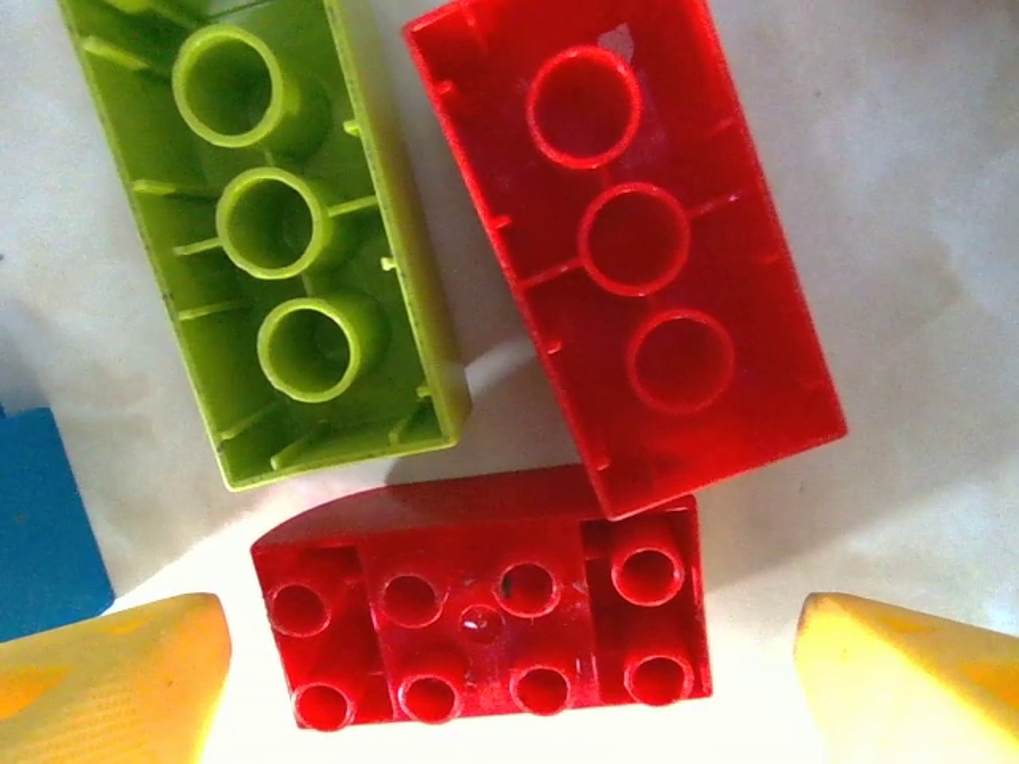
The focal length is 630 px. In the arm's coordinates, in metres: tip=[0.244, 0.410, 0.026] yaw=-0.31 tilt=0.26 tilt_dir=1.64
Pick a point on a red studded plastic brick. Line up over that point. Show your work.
Red studded plastic brick: pixel (593, 118)
Where the gripper would land: (513, 625)
Error right in the picture ~ 0.009 m
Error up in the picture ~ 0.069 m
Picture right, in the arm's axes = (cos(yaw), sin(yaw)) = (cos(-0.31), sin(-0.31)) = (0.952, -0.305)
Picture up, in the arm's axes = (-sin(yaw), cos(yaw)) = (0.305, 0.952)
Move = error right * picture right + error up * picture up = 0.009 * (0.952, -0.305) + 0.069 * (0.305, 0.952) = (0.030, 0.063) m
Target = tip + move = (0.244, 0.410) + (0.030, 0.063) = (0.274, 0.473) m
Distance to move = sqrt(0.030**2 + 0.063**2) = 0.070 m
Already lined up (within 0.02 m)? 0.070 >= 0.02, so no
